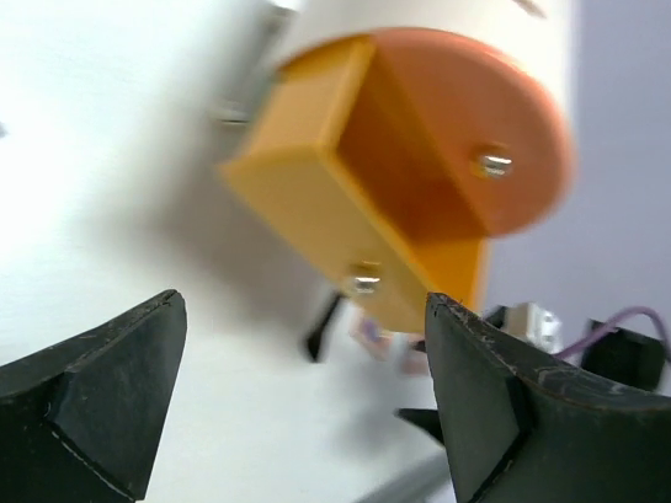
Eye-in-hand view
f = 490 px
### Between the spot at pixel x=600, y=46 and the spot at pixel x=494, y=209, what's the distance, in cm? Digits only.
52.6

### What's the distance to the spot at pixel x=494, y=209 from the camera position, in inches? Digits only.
15.2

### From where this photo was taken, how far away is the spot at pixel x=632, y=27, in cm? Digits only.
71.3

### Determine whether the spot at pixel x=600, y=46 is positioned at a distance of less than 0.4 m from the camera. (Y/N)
N

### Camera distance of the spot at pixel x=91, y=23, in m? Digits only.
0.314

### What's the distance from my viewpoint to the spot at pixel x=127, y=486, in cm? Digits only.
10.5

